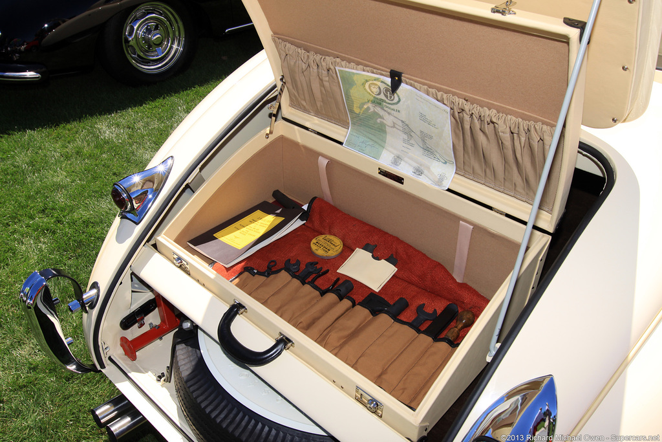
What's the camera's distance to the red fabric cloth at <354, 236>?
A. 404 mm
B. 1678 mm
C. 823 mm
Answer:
B
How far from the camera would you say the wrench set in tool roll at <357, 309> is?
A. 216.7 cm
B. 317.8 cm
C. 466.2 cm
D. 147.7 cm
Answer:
D
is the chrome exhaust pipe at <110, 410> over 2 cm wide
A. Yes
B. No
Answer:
A
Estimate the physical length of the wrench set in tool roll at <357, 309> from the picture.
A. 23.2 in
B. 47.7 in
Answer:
A
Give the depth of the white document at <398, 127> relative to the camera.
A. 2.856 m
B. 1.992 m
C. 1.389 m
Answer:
C
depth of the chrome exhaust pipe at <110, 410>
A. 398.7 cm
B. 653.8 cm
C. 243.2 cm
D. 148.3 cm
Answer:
D
